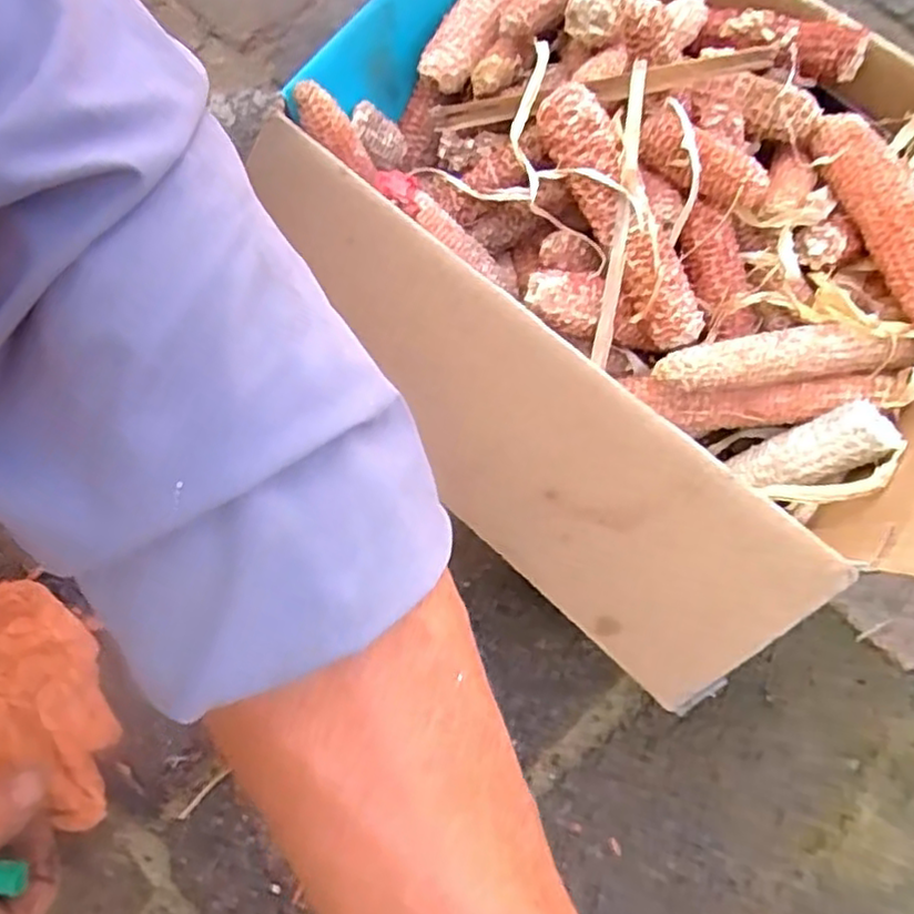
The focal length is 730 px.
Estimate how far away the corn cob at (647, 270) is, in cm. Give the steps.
Endpoints: (555, 88), (682, 347)
Actual size ~ 14.1 cm
Size in the image = sqrt((682 - 555)**2 + (347 - 88)**2) = 288 px
Distance from the camera = focal length * actual size / size in the image = 730 * 14.1 / 288 = 35.7 cm
